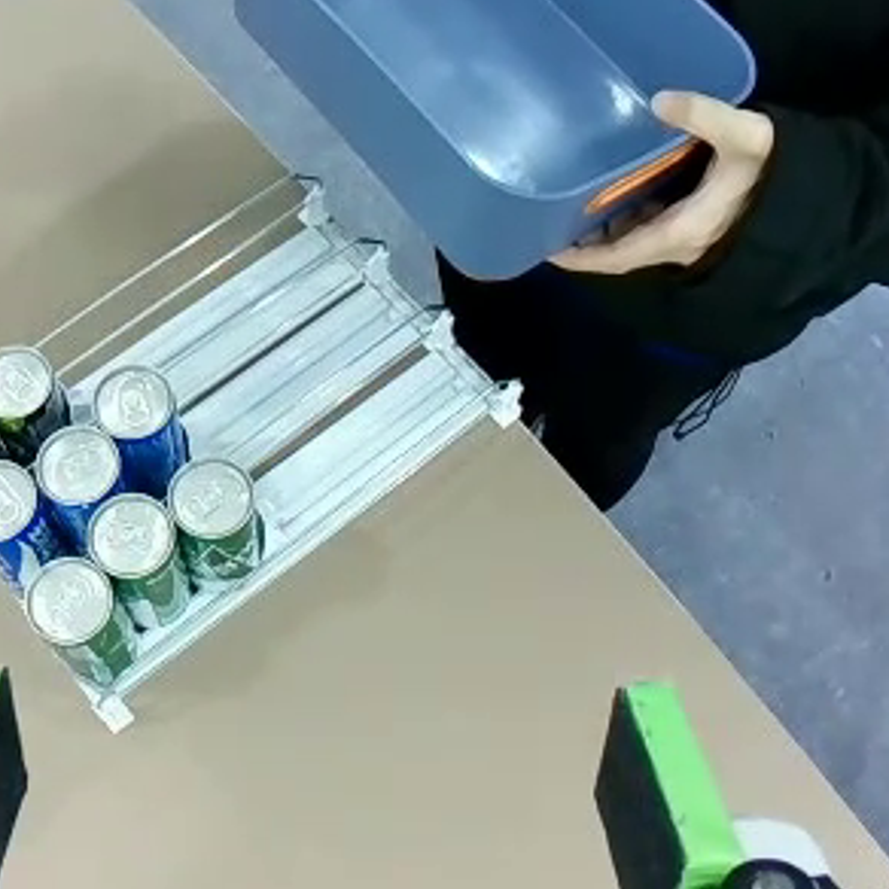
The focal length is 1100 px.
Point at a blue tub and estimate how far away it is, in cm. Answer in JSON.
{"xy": [455, 4], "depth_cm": 66.9}
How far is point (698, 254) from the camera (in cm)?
57.1
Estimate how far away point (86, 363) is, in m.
0.838
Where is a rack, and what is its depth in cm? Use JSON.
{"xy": [312, 379], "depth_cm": 82.7}
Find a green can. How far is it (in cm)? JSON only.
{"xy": [74, 613], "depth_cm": 61.2}
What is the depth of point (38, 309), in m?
0.858
